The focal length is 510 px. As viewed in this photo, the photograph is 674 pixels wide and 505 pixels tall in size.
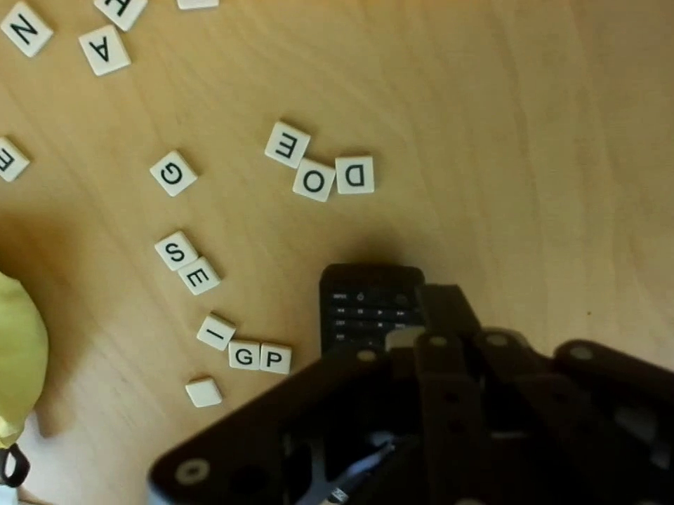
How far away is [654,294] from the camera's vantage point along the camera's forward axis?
264 millimetres

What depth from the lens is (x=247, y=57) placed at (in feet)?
0.81

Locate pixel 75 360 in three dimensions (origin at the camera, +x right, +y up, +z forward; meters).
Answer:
(-0.169, -0.070, 0.336)

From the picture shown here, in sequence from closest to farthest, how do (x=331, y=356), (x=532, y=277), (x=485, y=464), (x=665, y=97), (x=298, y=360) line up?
1. (x=485, y=464)
2. (x=331, y=356)
3. (x=665, y=97)
4. (x=532, y=277)
5. (x=298, y=360)

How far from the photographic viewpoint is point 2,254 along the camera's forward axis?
12.23 inches

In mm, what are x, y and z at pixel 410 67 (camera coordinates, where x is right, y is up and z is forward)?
(34, 85, 238)

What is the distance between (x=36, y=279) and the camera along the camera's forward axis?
1.032 ft

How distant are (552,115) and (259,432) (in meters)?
0.21

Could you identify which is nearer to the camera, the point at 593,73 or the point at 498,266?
the point at 593,73

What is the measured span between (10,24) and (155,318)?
0.17m

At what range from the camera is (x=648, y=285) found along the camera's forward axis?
26.2 centimetres

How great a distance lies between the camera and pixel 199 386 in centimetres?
32.7

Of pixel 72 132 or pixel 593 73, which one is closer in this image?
pixel 593 73

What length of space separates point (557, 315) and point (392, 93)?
0.483ft

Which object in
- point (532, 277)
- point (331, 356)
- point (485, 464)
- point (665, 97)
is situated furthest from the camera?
point (532, 277)

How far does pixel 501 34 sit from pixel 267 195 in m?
0.14

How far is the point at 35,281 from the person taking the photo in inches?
12.41

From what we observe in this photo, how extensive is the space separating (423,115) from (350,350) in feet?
0.51

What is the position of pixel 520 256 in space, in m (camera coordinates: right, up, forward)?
(0.095, -0.002, 0.265)

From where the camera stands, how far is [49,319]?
1.069 feet

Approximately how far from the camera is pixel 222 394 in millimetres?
330

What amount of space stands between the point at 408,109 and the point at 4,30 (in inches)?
7.94

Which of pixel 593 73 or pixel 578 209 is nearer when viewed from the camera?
pixel 593 73
